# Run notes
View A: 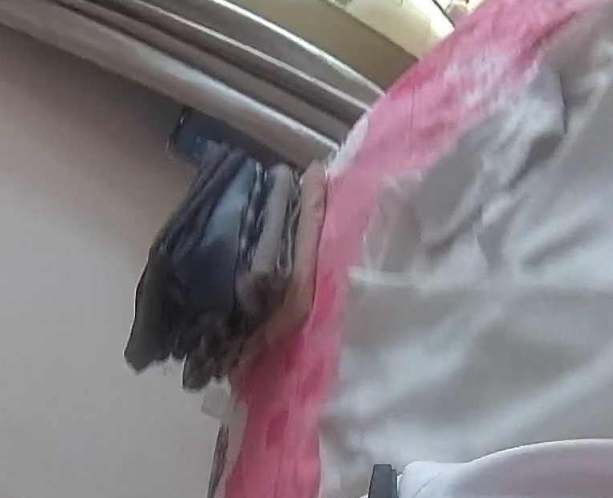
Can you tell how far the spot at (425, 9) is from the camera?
About 2.18 m
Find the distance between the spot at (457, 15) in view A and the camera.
About 2.13 m
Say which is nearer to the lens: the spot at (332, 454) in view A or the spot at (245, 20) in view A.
The spot at (332, 454) in view A
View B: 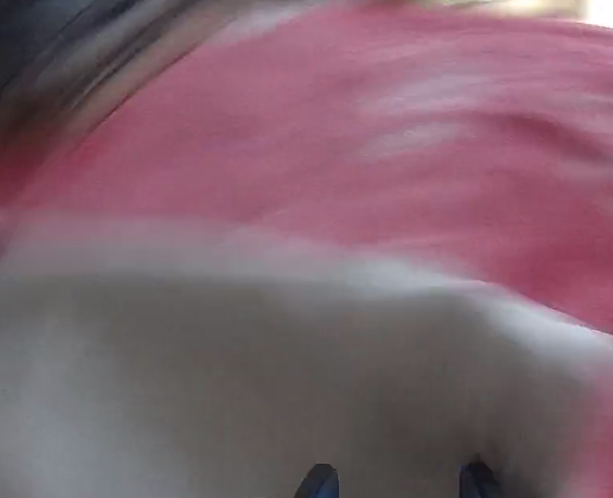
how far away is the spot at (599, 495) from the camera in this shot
About 0.18 m
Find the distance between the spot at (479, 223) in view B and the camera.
About 0.30 m
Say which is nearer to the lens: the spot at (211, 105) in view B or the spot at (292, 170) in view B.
The spot at (292, 170) in view B
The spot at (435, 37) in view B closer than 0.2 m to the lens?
No
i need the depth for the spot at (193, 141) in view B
About 0.46 m
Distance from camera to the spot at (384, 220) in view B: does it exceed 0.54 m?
No
